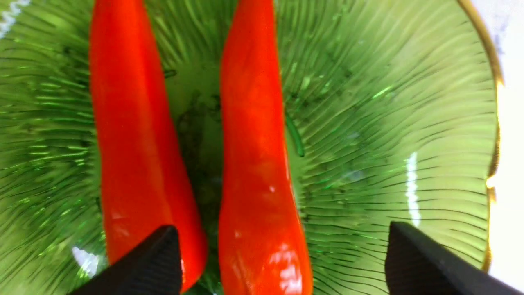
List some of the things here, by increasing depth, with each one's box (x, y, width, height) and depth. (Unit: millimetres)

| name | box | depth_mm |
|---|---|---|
| red chili pepper | [219, 0, 93, 295] | 146 |
| red chili pepper | [90, 0, 118, 290] | 149 |
| green glass bowl | [0, 0, 502, 295] | 168 |

